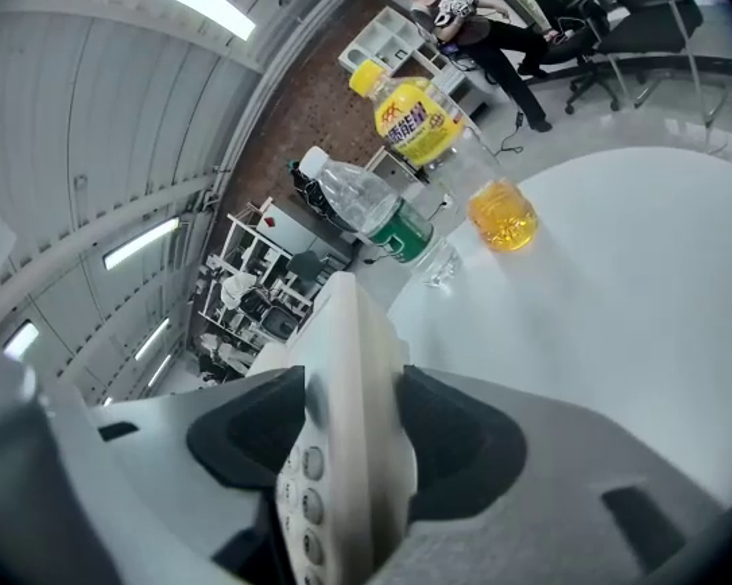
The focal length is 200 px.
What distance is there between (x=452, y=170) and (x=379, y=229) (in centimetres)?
9.6

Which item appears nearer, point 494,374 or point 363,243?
point 494,374

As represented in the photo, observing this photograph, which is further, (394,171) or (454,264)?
(394,171)

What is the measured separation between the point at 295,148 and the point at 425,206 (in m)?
2.163

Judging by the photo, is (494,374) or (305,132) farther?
(305,132)

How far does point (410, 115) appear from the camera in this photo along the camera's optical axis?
0.120 metres

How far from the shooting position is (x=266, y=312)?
2268mm

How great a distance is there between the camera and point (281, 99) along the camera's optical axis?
77.88 inches

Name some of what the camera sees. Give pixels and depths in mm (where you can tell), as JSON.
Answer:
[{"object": "clear water bottle", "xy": [380, 221]}, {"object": "yellow-labelled drink bottle", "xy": [418, 120], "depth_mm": 122}]

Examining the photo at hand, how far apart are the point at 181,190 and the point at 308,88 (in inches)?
93.86

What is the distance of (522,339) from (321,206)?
2415 millimetres

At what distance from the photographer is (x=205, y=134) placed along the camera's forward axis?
5.822ft

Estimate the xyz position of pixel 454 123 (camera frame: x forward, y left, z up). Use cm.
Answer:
(12.4, -7.6, 13.5)

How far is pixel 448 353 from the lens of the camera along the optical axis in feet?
0.692

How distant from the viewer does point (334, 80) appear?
1.845 metres

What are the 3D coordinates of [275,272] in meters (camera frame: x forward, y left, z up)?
(3.419, 1.637, 0.334)

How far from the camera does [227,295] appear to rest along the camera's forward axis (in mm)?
2131

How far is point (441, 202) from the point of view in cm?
172.0
